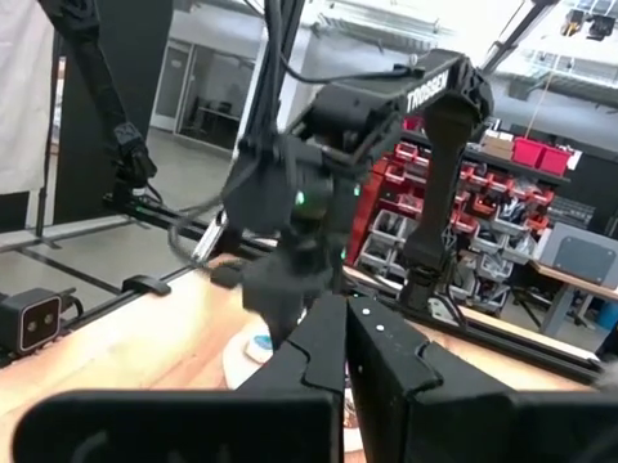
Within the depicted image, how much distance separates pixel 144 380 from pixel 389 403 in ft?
1.233

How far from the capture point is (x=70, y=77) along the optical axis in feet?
6.960

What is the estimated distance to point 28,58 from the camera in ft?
6.370

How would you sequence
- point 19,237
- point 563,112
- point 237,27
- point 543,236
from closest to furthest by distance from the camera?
point 543,236 < point 19,237 < point 563,112 < point 237,27

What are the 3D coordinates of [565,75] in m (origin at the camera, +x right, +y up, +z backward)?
(2.247, 1.370, -3.630)

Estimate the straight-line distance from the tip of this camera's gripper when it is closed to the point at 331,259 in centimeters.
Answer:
24.8

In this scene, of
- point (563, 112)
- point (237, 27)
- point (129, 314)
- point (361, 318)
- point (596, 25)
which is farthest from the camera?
point (237, 27)

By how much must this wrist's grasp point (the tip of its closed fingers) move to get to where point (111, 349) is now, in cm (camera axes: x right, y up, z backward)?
(-20.8, -10.0, -30.2)

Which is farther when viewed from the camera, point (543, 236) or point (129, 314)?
point (543, 236)

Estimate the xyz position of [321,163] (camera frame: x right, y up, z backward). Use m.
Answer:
(0.009, 0.052, -0.318)

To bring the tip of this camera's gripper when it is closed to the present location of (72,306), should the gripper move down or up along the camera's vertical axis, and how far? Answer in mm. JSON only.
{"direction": "down", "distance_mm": 61}

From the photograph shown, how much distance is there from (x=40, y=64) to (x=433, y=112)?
2174 mm

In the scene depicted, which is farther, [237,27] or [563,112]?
[237,27]

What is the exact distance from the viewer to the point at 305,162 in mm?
305

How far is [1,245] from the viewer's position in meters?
2.092

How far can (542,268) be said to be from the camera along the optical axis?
1.957 m

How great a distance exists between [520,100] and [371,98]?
13.520 feet

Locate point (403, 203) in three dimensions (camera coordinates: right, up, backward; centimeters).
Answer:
(49.2, 14.4, -216.7)

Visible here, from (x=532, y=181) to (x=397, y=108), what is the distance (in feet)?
6.169

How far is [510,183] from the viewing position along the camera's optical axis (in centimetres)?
194.8

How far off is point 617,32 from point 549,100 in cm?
69.0

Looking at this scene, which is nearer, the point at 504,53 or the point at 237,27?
the point at 504,53

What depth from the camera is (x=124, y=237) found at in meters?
2.729

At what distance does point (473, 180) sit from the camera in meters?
1.980

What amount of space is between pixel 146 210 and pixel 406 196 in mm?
1593

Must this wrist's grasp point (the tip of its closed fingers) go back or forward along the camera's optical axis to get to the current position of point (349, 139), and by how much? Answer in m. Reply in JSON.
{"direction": "forward", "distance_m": 0.222}

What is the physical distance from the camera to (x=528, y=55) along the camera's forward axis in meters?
3.698
